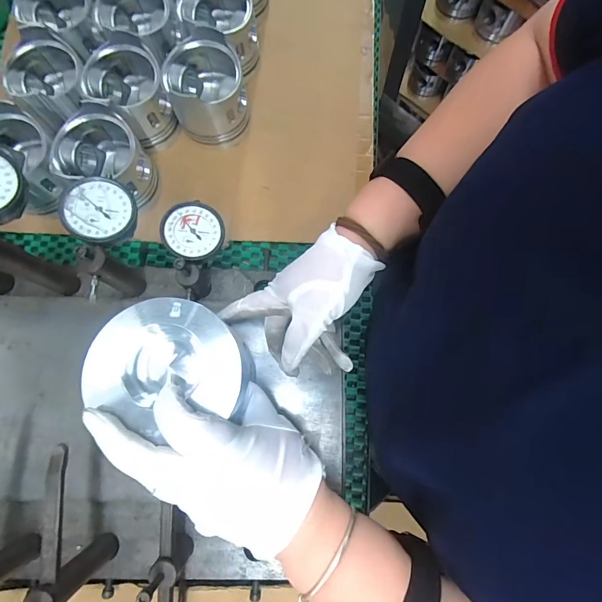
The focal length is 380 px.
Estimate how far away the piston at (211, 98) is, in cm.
50.8
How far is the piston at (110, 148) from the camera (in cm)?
48.4
